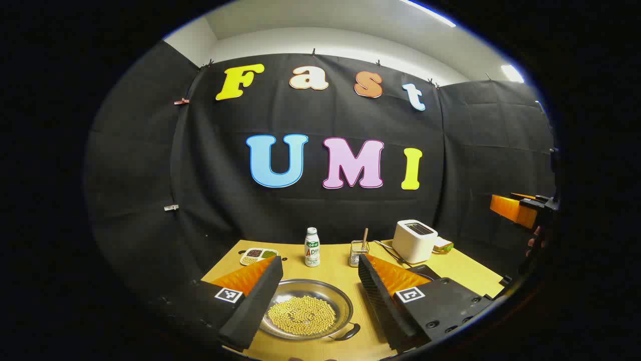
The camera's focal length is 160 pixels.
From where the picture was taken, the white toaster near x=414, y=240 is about 0.530 m away.
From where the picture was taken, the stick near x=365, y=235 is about 0.660 m away.
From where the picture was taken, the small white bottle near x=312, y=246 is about 0.589 m away.
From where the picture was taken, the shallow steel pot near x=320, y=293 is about 0.409 m away.
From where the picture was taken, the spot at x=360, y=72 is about 0.818 m away.
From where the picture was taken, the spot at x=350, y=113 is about 0.849 m away.
